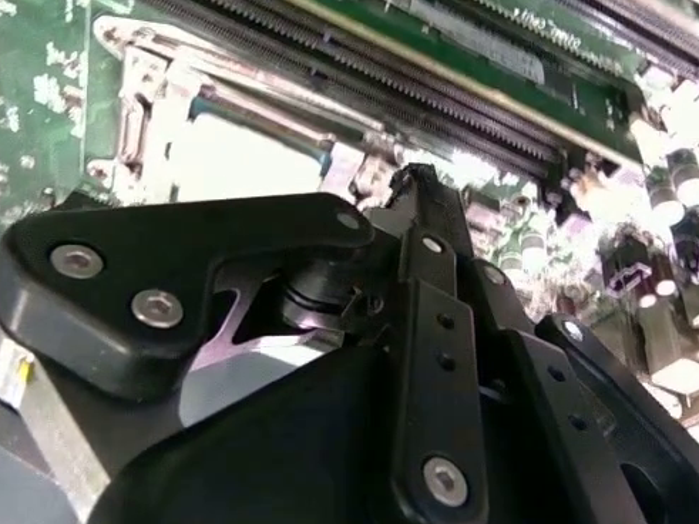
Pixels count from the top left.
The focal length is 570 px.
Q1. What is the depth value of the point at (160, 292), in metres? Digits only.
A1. 0.079

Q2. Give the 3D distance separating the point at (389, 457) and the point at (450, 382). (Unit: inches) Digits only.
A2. 0.7

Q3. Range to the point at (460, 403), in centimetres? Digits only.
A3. 7.8

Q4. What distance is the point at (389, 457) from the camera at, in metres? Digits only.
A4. 0.066

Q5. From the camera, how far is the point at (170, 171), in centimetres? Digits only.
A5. 18.2

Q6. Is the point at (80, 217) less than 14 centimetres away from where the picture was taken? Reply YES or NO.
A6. YES

